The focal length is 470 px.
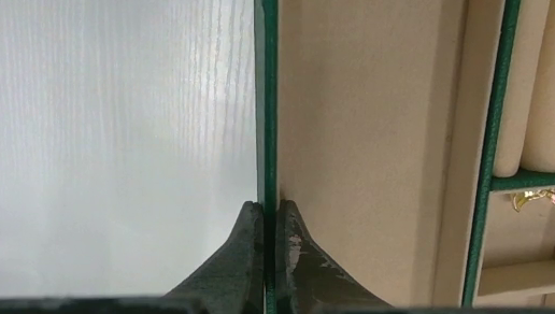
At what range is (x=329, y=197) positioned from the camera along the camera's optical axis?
153 mm

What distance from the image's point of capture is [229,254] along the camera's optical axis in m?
0.098

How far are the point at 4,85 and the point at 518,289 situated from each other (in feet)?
0.890

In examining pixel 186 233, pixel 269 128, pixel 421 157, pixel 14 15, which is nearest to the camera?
pixel 269 128

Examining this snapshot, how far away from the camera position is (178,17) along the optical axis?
0.238 metres

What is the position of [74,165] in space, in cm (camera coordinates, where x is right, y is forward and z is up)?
(-11.9, 27.1, -0.5)

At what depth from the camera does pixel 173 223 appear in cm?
28.0

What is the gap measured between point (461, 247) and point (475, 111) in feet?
0.148

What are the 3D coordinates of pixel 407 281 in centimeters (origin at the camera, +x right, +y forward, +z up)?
(4.6, 16.6, -4.5)

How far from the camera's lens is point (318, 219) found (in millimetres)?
156

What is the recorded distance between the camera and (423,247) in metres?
0.163

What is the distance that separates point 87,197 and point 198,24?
0.408 ft

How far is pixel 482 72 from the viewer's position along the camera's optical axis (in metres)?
0.138

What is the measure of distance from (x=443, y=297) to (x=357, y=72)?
0.282 ft

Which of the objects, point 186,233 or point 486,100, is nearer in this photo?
point 486,100

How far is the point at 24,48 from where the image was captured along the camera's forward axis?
0.250m

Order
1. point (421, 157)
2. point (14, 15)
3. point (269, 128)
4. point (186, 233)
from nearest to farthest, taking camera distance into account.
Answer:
1. point (269, 128)
2. point (421, 157)
3. point (14, 15)
4. point (186, 233)

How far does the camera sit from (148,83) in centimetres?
25.1

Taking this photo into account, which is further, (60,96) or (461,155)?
(60,96)

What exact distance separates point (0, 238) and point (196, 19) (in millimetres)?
188

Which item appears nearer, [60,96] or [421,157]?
[421,157]

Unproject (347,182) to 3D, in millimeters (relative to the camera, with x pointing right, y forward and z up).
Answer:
(23, 153, -8)

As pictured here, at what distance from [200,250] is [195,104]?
0.091 metres
